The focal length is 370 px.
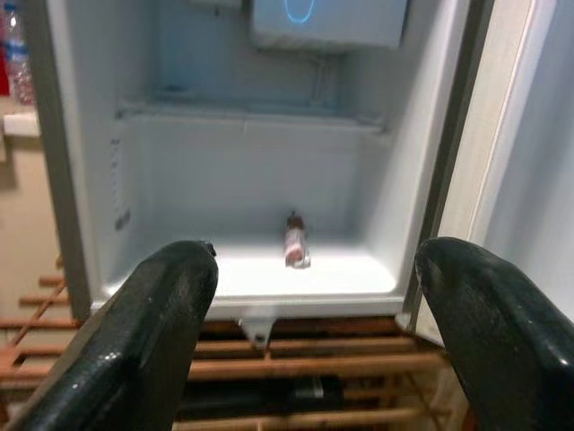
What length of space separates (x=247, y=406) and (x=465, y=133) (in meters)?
0.45

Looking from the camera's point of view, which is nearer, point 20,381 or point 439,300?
point 439,300

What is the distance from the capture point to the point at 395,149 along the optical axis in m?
0.45

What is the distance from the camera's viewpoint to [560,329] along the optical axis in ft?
0.20

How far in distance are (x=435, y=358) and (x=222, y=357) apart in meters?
0.25

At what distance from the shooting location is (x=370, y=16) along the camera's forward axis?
41.7 centimetres

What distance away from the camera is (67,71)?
1.044 feet

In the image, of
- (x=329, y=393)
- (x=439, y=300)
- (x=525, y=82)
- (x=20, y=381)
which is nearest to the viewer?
(x=439, y=300)

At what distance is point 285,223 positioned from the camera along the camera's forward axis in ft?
1.97

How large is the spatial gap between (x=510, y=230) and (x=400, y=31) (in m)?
0.26

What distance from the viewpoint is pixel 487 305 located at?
0.07 metres

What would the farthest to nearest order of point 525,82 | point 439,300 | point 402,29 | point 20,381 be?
point 402,29, point 20,381, point 525,82, point 439,300

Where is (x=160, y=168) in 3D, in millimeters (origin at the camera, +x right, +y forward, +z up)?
(-195, 542, 71)

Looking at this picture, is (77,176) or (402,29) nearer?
(77,176)

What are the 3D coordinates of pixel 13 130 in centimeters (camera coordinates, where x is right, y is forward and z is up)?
(-53.6, 69.3, 16.5)

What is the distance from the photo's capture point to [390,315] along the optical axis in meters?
0.46

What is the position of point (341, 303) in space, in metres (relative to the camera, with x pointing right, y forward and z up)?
(0.060, 0.447, -0.106)

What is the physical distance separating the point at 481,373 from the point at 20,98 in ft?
3.46

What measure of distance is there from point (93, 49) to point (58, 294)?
11.62 inches

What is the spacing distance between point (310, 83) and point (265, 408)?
539 mm

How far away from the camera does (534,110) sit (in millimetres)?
281

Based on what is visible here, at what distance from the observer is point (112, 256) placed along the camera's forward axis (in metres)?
0.42
